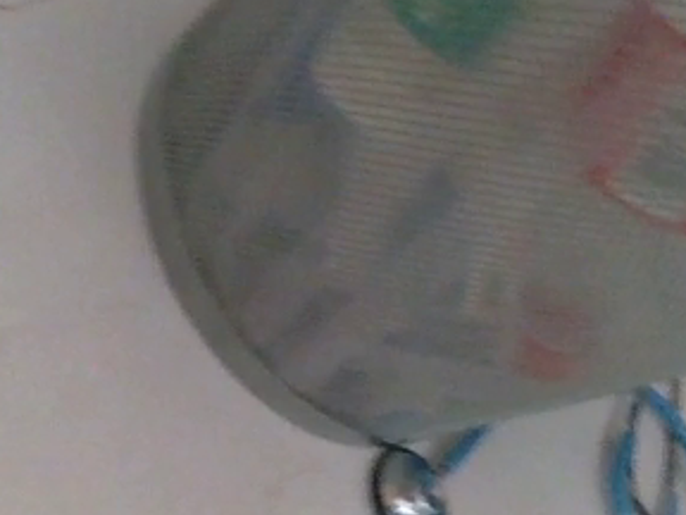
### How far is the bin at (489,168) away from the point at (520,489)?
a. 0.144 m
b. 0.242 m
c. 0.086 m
b

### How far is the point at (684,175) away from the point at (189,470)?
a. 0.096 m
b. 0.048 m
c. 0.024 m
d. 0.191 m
d

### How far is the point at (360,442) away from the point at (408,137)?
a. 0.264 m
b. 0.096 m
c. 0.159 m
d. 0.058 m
c

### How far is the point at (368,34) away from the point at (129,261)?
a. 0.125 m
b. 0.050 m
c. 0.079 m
a

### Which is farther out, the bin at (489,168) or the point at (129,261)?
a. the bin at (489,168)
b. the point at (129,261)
b

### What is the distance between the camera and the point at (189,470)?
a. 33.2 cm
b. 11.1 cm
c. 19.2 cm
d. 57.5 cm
a

